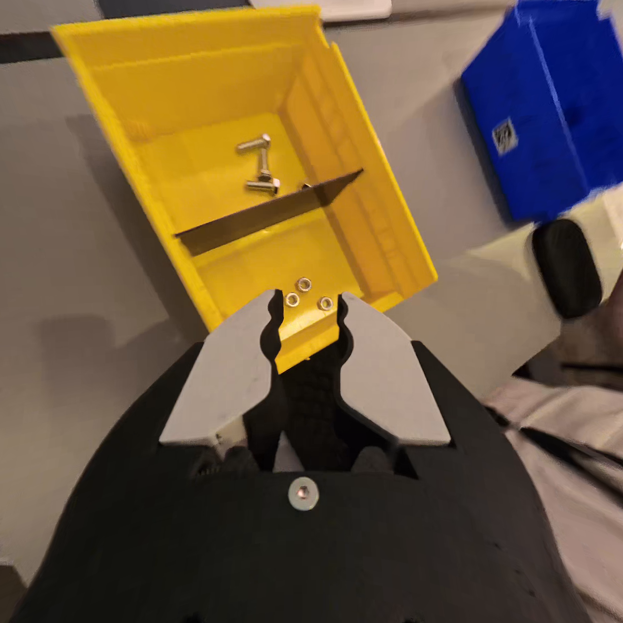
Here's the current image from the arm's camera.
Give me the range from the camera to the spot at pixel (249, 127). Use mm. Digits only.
314
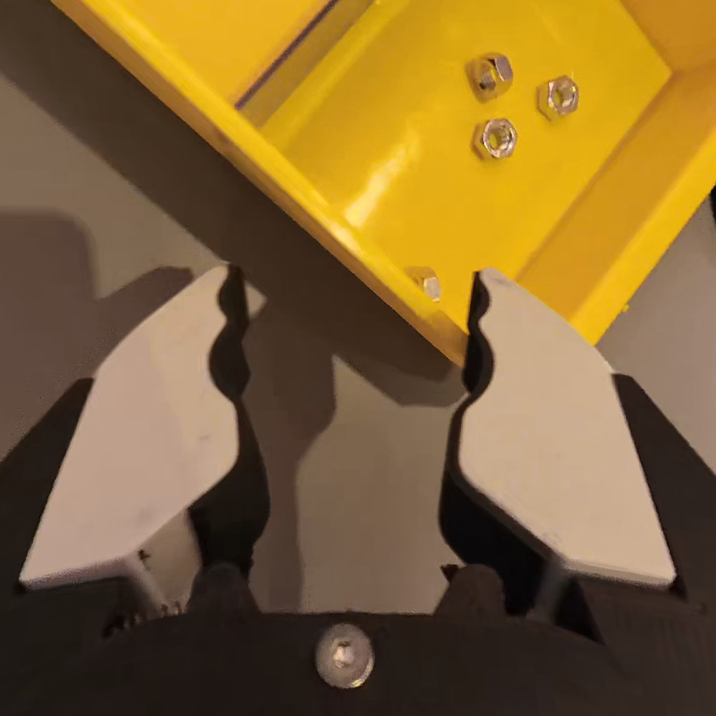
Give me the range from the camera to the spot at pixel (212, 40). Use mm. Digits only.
178
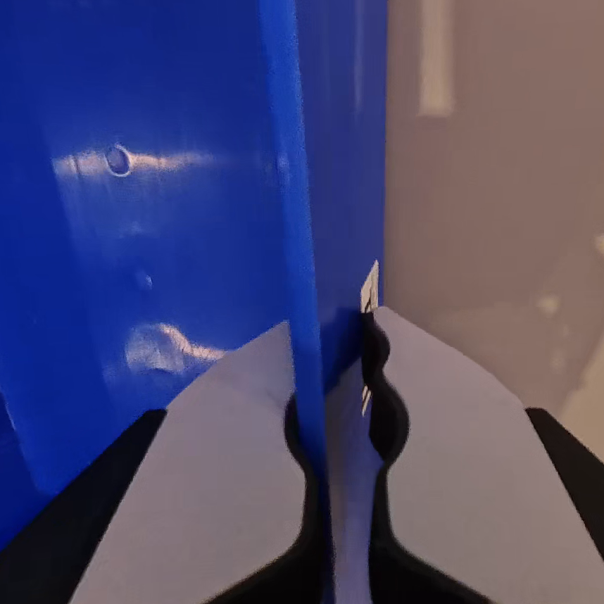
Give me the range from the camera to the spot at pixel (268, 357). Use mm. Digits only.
110
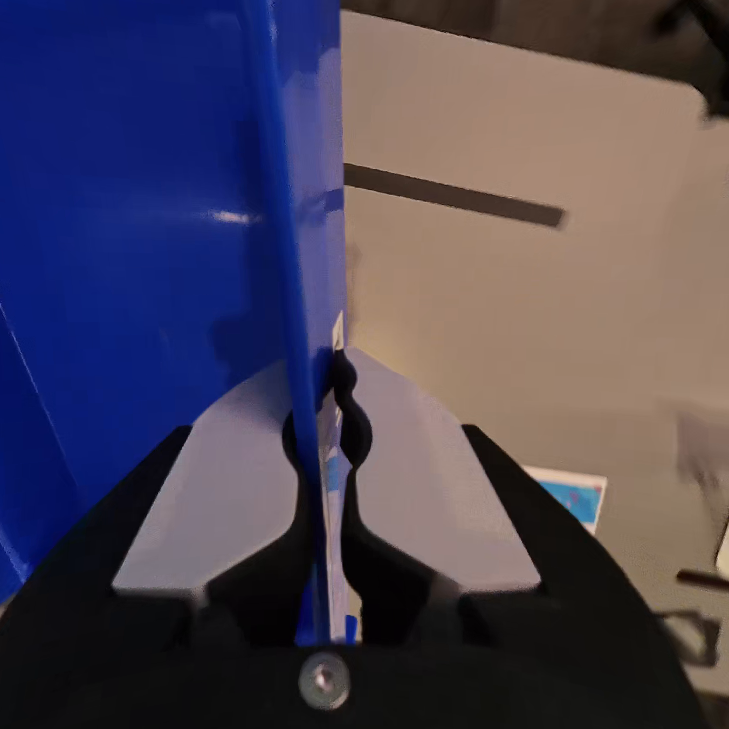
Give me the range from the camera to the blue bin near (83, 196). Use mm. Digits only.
176
